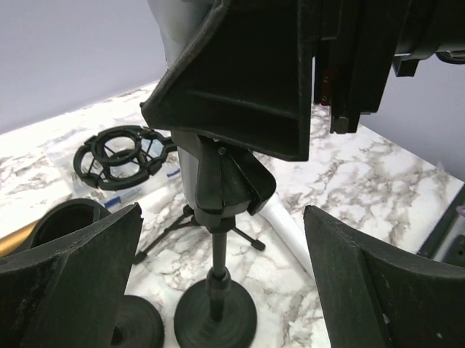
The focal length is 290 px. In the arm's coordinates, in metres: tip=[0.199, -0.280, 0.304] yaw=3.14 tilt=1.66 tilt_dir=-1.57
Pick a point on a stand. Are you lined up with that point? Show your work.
Stand: at (215, 315)
Spot straight below the gripper: (222, 213)
Error right in the image ≈ 0.000 m
Error up in the image ≈ 0.034 m, after correcting for the viewing angle (in raw pixels, the point is below the landing spot)
Image right, in the arm's axes = (cos(yaw), sin(yaw)) = (cos(3.14), sin(3.14)) = (-1.000, 0.002)
Image up, in the arm's axes = (-sin(yaw), cos(yaw)) = (-0.002, -1.000)
Move = error right × image right + error up × image up = 0.000 × (-1.000, 0.002) + 0.034 × (-0.002, -1.000) = (0.000, -0.034) m
Target = tip + move = (0.199, -0.280) + (0.000, -0.034) = (0.199, -0.314) m
Distance to move = √(0.000² + (-0.034)²) = 0.034 m
Lined up (within 0.02 m)? 0.034 ≥ 0.02, so no
